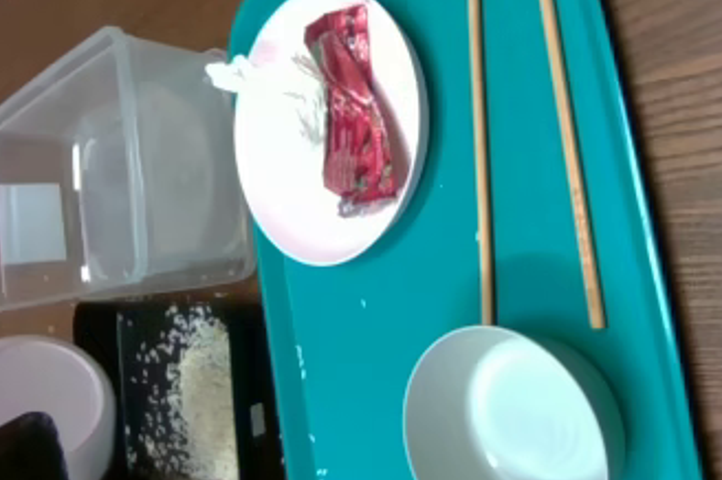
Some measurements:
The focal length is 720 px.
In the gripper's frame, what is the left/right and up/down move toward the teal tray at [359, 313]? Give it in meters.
Left: 0.030 m; down: 0.201 m.
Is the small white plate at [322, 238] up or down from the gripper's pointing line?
Down.
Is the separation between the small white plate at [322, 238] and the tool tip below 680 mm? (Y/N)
Y
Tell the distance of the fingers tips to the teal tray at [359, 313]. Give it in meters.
Approximately 0.388 m.
